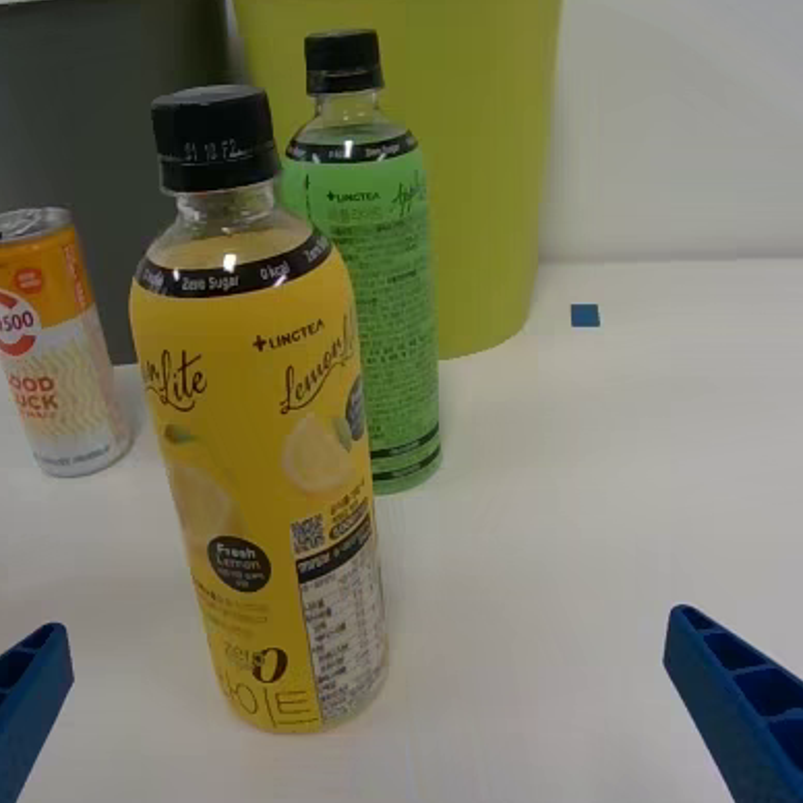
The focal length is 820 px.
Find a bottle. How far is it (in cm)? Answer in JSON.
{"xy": [247, 340], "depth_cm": 20.6}
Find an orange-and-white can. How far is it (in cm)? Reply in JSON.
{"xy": [32, 284], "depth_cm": 38.3}
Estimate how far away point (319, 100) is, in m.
0.326
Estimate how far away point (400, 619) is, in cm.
32.6
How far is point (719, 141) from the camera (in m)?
0.597
